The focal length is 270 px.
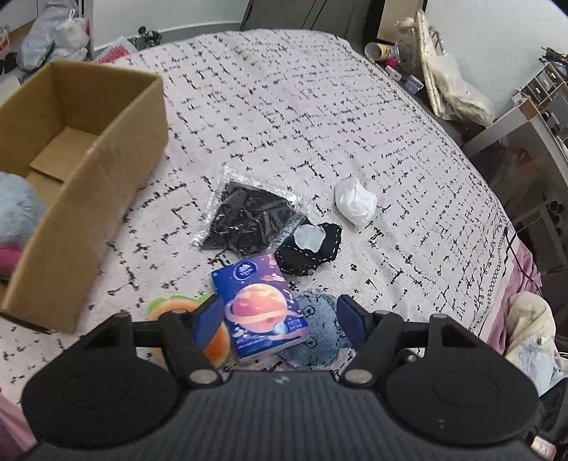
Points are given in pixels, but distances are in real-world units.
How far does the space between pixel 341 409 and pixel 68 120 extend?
34.0cm

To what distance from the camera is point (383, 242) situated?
26.9cm

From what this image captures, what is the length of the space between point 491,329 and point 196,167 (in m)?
0.459

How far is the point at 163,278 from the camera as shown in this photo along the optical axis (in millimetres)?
191

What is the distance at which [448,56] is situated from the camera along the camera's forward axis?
55.3 cm

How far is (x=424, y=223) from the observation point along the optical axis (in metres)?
0.305

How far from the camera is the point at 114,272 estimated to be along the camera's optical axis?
18.1 centimetres

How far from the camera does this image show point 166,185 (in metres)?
0.231

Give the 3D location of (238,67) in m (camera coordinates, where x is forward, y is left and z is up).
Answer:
(0.339, 0.065, 0.257)

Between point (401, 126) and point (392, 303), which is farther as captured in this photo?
point (401, 126)

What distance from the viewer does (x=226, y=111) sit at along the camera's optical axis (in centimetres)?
28.8

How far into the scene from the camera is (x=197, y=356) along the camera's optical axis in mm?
68

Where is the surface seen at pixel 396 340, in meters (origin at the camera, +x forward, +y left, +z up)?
(0.077, -0.038, -0.035)

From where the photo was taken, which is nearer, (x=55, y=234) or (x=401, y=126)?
(x=55, y=234)

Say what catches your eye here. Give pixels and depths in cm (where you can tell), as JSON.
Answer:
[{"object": "grey-blue plush", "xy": [18, 209]}, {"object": "bed", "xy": [320, 106], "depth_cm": 34.4}, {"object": "black pouch", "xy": [309, 248], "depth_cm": 21.6}]

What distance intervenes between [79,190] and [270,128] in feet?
0.740

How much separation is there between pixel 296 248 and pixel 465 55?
1.010 m

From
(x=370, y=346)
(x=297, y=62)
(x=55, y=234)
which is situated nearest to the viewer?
(x=370, y=346)
